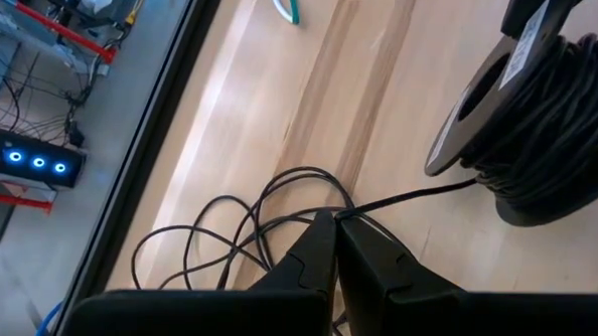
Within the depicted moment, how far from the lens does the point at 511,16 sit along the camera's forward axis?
0.110m

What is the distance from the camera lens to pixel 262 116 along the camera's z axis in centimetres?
23.5

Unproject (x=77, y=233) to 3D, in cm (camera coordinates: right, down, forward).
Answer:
(-137.7, 40.9, 199.9)

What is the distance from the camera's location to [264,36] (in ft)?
0.854

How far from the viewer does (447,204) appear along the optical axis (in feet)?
0.489

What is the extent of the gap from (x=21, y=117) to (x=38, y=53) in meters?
0.526

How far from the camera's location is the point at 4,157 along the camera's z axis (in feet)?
6.384

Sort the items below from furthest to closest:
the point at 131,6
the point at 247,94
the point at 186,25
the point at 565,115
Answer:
the point at 131,6 → the point at 186,25 → the point at 247,94 → the point at 565,115

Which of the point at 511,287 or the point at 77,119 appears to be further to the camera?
the point at 77,119

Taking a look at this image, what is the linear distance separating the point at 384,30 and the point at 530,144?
132 mm

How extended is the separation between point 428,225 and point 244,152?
0.444ft

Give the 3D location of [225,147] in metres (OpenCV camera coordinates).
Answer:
(-0.056, -0.015, 0.247)

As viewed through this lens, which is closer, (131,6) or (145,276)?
(145,276)

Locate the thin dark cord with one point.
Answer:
(409, 197)

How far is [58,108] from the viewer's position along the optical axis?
269.6 cm

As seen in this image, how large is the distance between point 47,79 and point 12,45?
1.015 ft

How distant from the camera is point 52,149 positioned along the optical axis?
2.165 m

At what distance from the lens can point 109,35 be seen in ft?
8.623
